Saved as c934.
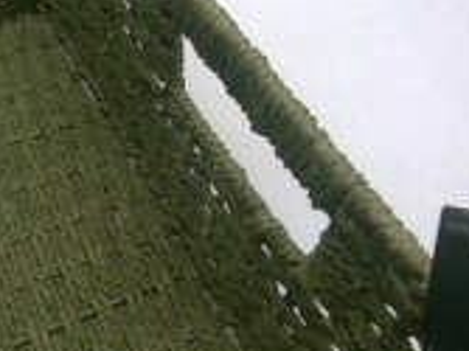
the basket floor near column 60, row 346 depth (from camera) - 0.222 metres.
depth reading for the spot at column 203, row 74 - 0.329 metres.
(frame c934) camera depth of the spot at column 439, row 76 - 0.353 metres.
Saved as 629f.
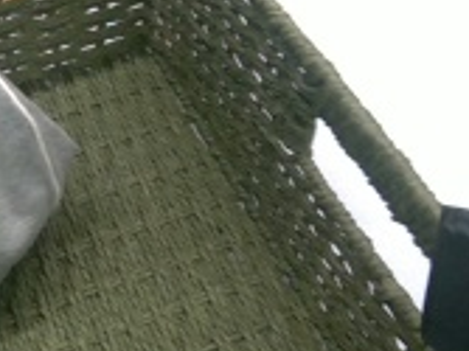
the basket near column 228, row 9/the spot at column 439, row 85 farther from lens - The spot at column 439, row 85.
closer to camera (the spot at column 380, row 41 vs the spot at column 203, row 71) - The spot at column 203, row 71.
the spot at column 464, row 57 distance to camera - 0.408 metres.
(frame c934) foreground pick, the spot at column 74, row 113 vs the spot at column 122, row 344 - The spot at column 122, row 344.
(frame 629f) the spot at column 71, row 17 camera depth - 0.327 metres.
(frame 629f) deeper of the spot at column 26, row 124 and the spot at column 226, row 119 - The spot at column 226, row 119.
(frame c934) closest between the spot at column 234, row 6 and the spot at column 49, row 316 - The spot at column 49, row 316.
